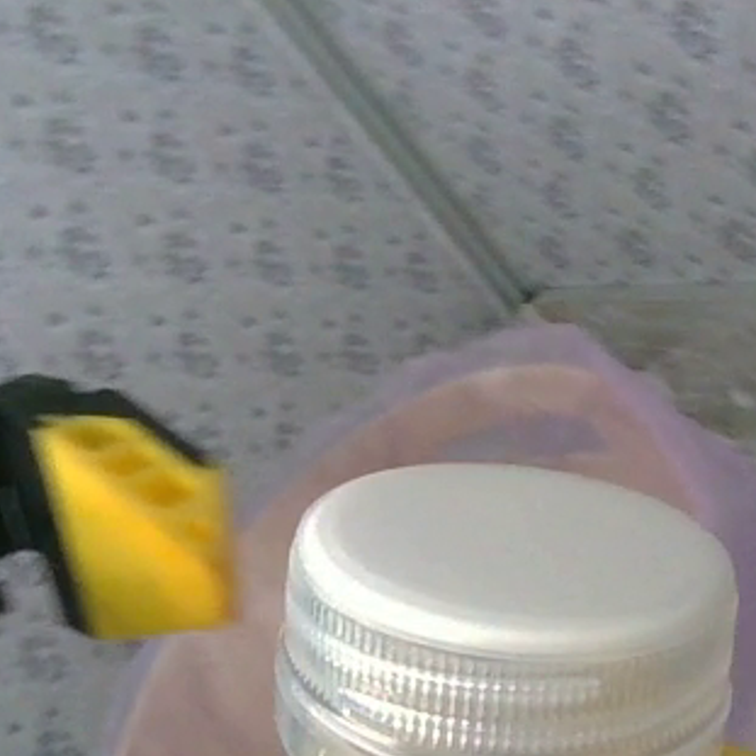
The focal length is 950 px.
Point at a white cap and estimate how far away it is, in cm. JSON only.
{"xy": [497, 623], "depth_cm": 6.8}
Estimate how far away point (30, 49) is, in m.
0.752
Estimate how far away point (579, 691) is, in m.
0.066
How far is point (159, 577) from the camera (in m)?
0.209
